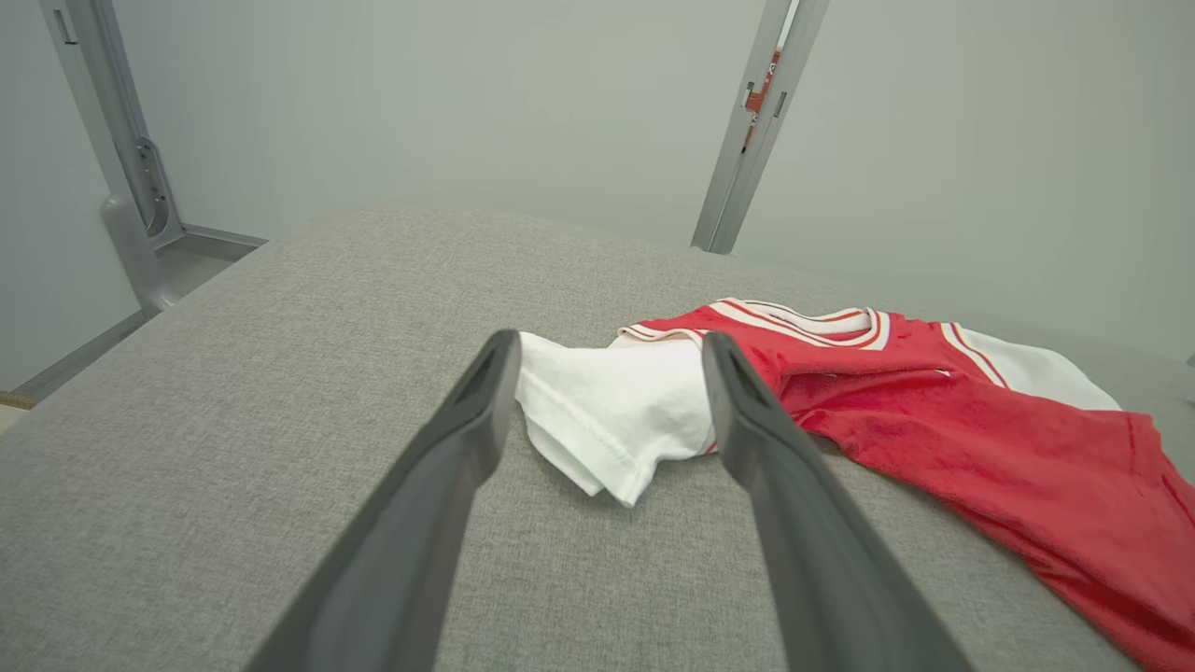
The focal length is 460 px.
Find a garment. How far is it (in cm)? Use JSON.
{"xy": [964, 412], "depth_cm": 27.7}
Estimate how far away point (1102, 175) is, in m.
0.653
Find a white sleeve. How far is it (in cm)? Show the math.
Location: (616, 407)
Endpoints: (611, 493), (617, 341)
Size in the image = sqrt((617 - 611)^2 + (493 - 341)^2) = 152 px
Actual size: about 7.2 cm
Depth = focal length * actual size / size in the image = 460 * 7.2 / 152 = 21.8 cm
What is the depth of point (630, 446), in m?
0.202
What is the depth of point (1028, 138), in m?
0.640
